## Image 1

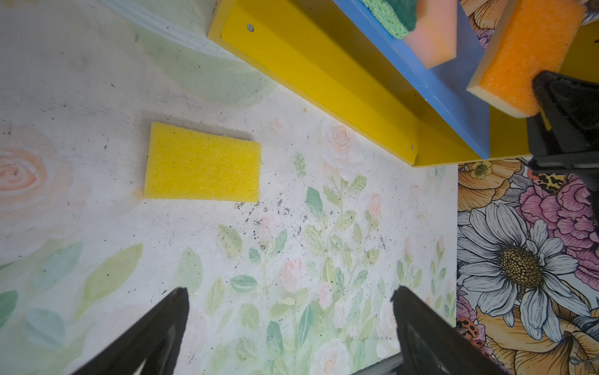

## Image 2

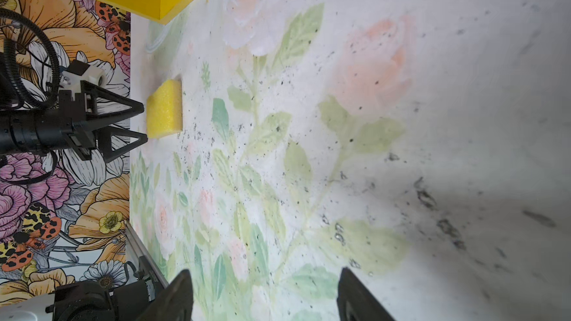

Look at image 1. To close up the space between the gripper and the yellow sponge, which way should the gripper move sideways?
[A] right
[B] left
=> B
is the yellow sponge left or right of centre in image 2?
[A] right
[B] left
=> B
